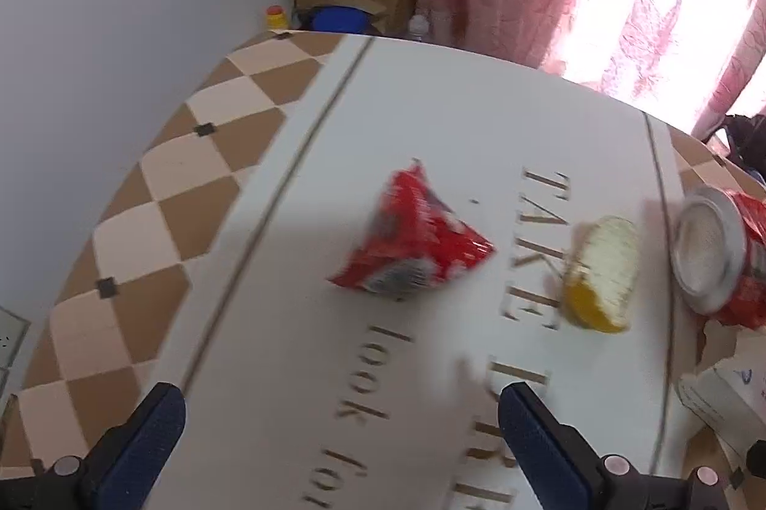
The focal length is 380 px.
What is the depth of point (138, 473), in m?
0.071
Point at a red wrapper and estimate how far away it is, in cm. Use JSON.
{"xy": [415, 247], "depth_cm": 13.9}
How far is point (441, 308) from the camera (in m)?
0.160
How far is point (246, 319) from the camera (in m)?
0.168
